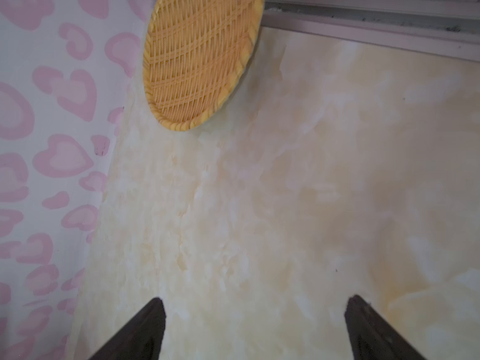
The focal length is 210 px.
Question: What's the left-right separation from the fingertips to the orange woven-look plate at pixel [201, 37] (m)?
Answer: 0.051 m left

Question: Along the line the hand is pointing, how far ahead of the fingertips does the orange woven-look plate lie (m)?
Answer: approx. 0.206 m

Question: How far is the orange woven-look plate from the tool's pointing line, up or down, in the wrist camera image (m)?
Answer: 0.122 m up

